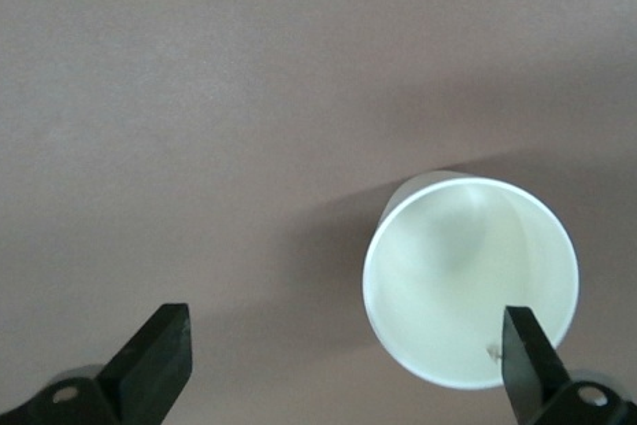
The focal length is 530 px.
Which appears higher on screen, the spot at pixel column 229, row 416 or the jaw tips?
The jaw tips
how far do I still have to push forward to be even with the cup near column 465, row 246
10.4 cm
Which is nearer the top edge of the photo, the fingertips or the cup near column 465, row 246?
The cup near column 465, row 246
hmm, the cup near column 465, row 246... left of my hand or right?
Right
